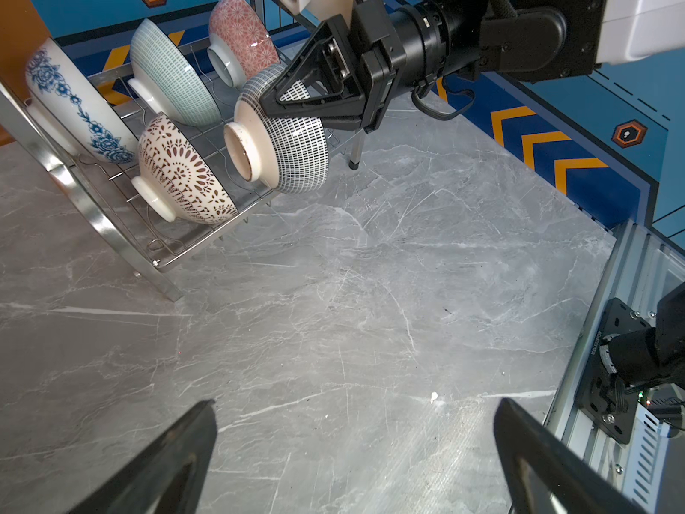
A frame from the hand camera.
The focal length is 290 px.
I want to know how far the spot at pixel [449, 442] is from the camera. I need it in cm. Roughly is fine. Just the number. 32
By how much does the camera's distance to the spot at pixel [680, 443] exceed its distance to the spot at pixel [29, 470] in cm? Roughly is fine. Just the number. 11
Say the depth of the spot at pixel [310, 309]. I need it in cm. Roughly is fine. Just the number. 36
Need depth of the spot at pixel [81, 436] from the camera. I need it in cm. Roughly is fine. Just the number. 27
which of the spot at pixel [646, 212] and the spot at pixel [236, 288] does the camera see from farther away spot at pixel [646, 212]
